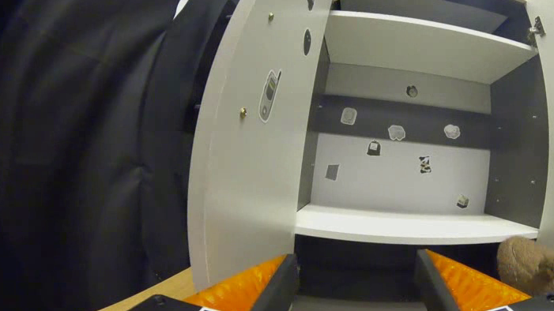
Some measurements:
camera range to the spot at column 368, row 157: 0.655m
Euclidean distance the spot at column 325, row 94 to the spot at column 171, row 180: 0.689m
range to the spot at column 325, row 94: 0.695m
the spot at column 306, row 219 depth value: 0.454m
the spot at column 149, row 189 range from camera: 0.886m
